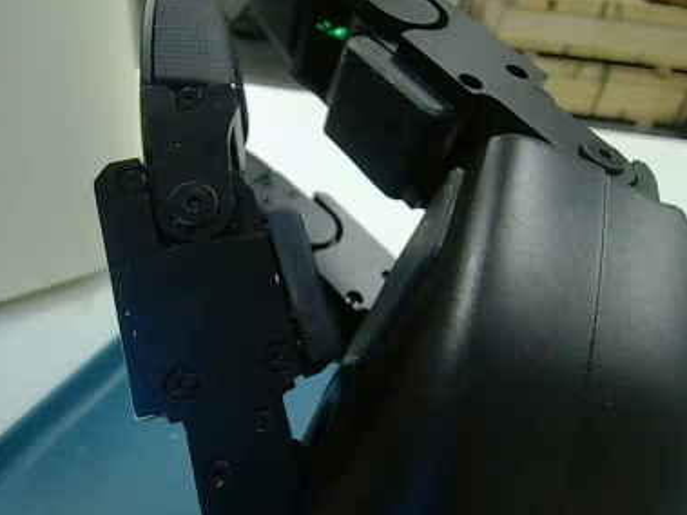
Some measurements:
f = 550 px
- Which is closer to where the photo was taken from, the surface at (93, 80) or the surface at (180, 494)?
= surface at (180, 494)
- Assess if the surface at (98, 147) is at a larger distance from the camera than the surface at (49, 38). True or false?
= true
- The surface at (19, 512) from the surface at (180, 494), distance (cm)?
= 5.2
